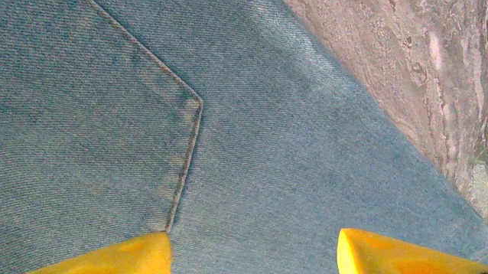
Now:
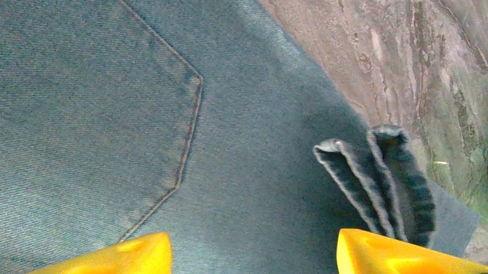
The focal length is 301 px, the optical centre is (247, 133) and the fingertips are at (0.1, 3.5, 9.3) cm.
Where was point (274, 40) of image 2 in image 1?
[299, 51]
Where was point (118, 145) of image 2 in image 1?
[96, 180]
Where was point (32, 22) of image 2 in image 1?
out of view
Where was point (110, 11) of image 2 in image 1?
[79, 17]
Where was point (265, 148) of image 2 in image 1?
[282, 186]
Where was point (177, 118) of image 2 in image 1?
[168, 149]
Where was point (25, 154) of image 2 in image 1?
out of view
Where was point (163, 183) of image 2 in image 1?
[151, 225]
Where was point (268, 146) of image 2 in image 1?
[287, 183]
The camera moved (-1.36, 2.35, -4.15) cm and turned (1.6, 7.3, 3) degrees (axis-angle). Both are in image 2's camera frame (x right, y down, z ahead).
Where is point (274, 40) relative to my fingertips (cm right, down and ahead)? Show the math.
Match in image 1: (299, 51)
Lens distortion: small
Corrected for the turn = (299, 51) rotated by (-1.6, -7.3, -3) degrees = (256, 59)
Shift in y = 59 - 40 = 19 px
Pixels from centre = 59 - 133 = -74 px
Depth = (focal length × move down - pixels from centre × move ahead) / shift = (301 × 2.35 - (-74) × (-4.15)) / 19 = (707.35 - 307.1) / 19 = 400.25 / 19 = 21.1 cm
Right of the camera = (x - centre x) × depth / focal length = (274 - 247) × 21.1 / 301 = 1.9 cm
Down from the camera = (y - centre y) × depth / focal length = (40 - 133) × 21.1 / 301 = -6.5 cm
From the fingertips = (right, down, depth) - fingertips = (1.9, -6.5, 21.1) - (0.1, 3.5, 9.3) = (1.8, -10.0, 11.8) cm
Would closing now pinch that exact spot? no
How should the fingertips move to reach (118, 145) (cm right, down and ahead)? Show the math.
Match in image 1: (96, 180)
Lens distortion: small
Corrected for the turn = (96, 180) rotated by (-1.6, -7.3, -3) degrees = (47, 202)
Shift in x = 47 - 118 = -71 px
Pixels from centre = 47 - 247 = -200 px
Depth = (focal length × move right - pixels from centre × move ahead) / shift = (301 × (-1.36) - (-200) × (-4.15)) / (-71) = (-409.36 - 830) / (-71) = -1239.36 / (-71) = 17.5 cm
Right of the camera = (x - centre x) × depth / focal length = (118 - 247) × 17.5 / 301 = -7.5 cm
Down from the camera = (y - centre y) × depth / focal length = (145 - 133) × 17.5 / 301 = 0.7 cm
From the fingertips = (right, down, depth) - fingertips = (-7.5, 0.7, 17.5) - (0.1, 3.5, 9.3) = (-7.6, -2.8, 8.2) cm
Would closing now pinch that exact spot? no
